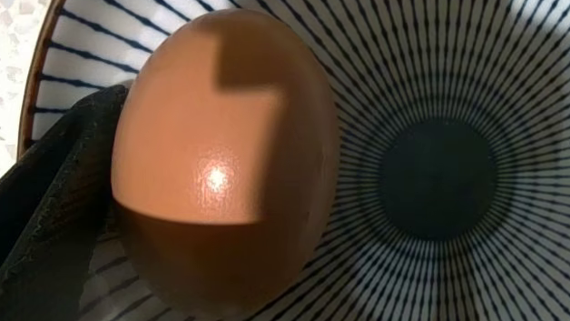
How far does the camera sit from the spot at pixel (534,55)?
150 millimeters from the camera.

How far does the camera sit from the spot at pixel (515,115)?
153 millimeters from the camera.

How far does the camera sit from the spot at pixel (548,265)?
153 millimeters from the camera.

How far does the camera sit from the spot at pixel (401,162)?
152 millimeters from the camera.

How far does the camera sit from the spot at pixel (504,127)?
153 millimeters from the camera.

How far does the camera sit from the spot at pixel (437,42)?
148 millimeters from the camera.

